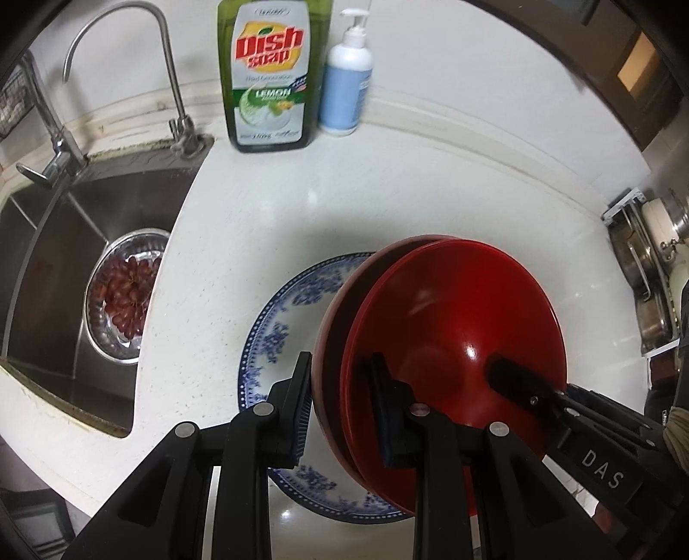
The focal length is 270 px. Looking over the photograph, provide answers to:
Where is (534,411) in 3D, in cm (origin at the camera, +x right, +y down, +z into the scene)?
(9.7, 5.9, 9.7)

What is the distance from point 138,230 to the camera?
35.2cm

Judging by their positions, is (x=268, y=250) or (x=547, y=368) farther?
(x=268, y=250)

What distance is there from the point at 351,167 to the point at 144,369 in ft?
0.96

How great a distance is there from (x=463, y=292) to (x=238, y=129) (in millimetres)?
266

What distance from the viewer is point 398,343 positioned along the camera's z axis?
0.14 meters

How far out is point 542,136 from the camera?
0.29 m

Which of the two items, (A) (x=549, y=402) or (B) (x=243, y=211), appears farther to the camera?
(B) (x=243, y=211)

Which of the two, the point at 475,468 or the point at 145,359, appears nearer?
the point at 475,468

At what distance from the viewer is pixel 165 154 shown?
272 millimetres

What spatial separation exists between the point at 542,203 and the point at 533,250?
0.14 m

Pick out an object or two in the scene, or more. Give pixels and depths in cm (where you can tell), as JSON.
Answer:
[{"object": "green dish soap bottle", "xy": [270, 73], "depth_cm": 17.3}, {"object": "faucet", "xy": [172, 70]}, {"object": "blue-and-white patterned plate", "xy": [279, 328], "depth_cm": 17.5}, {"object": "steel sink", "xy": [56, 241]}, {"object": "white-blue pump bottle", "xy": [346, 86], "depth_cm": 22.7}]

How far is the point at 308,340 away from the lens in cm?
18.0

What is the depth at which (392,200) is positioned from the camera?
27.0 centimetres

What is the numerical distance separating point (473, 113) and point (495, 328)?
35.1 cm

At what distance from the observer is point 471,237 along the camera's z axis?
0.27 meters

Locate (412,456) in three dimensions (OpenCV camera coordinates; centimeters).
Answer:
(2.0, 4.5, 6.2)

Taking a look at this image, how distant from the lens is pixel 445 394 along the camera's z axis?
13.8 cm
